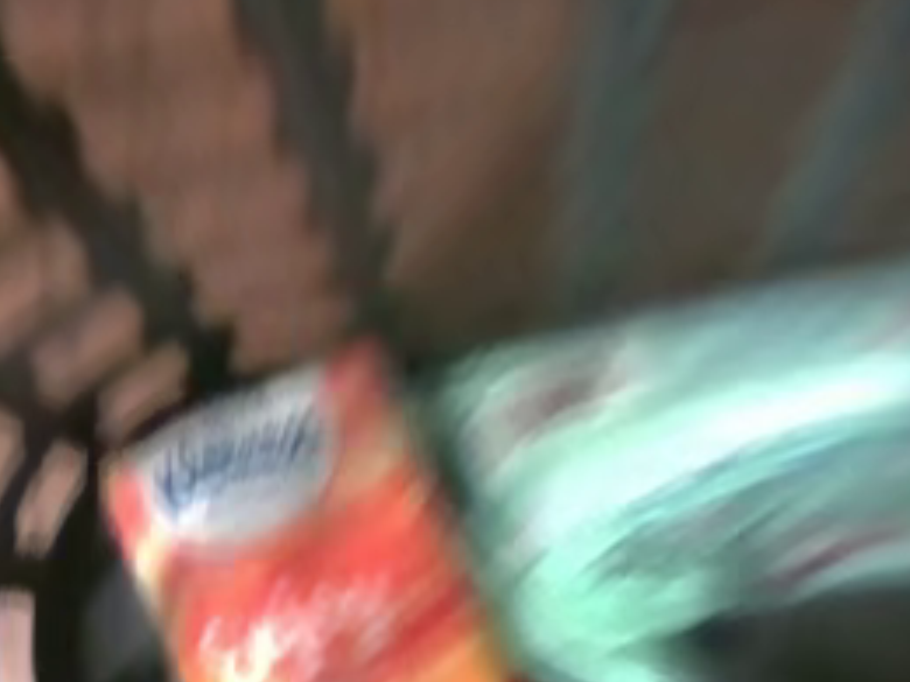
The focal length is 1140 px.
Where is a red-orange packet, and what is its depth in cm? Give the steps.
Location: (274, 498)
Endpoints: (173, 660), (455, 546)
Size in pixels = sqrt((455 - 173)^2 + (660 - 546)^2) = 304 px
Actual size ≈ 4.9 cm
Distance = focal length * actual size / size in pixels = 1140 * 4.9 / 304 = 18.4 cm
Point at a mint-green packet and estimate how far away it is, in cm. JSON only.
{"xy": [771, 445], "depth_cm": 17.5}
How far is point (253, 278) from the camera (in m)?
0.175
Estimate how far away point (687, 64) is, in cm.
14.2
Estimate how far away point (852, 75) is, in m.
0.149
